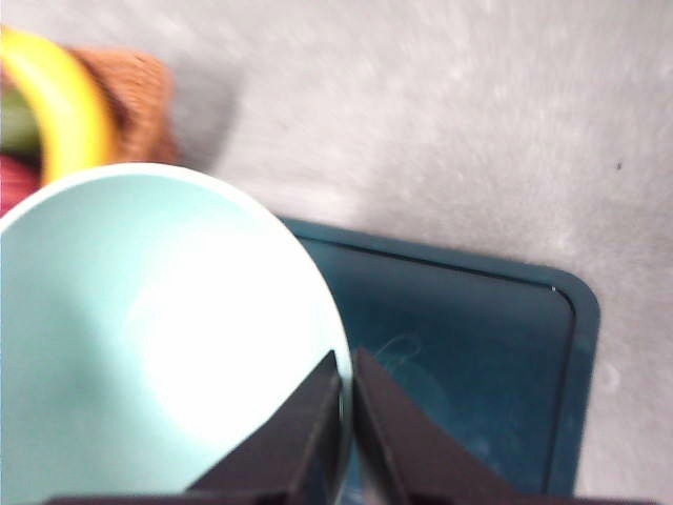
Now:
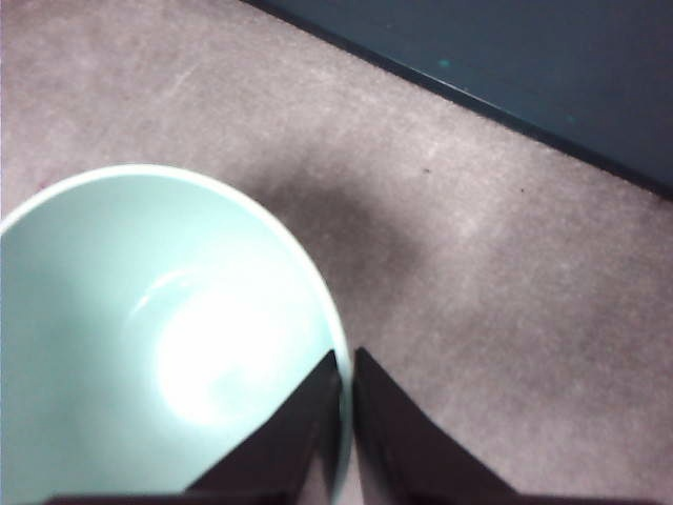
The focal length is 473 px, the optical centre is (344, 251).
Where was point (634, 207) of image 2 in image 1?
out of view
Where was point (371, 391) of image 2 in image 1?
on the gripper
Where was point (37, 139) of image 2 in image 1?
out of view
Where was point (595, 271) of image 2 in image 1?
out of view
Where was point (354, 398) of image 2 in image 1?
on the gripper
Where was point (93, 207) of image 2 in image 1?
moved
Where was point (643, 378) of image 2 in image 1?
out of view
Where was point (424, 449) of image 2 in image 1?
on the gripper
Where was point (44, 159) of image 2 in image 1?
out of view
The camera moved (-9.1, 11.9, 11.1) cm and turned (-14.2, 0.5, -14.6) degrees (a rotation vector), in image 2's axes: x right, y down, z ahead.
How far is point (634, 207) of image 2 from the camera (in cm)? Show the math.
In image 1: out of view, so can't triangulate
Estimated depth ~ 16.1 cm
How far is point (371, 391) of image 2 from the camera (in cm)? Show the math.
In image 1: it moves with the camera, so can't triangulate
Estimated depth ~ 9.7 cm
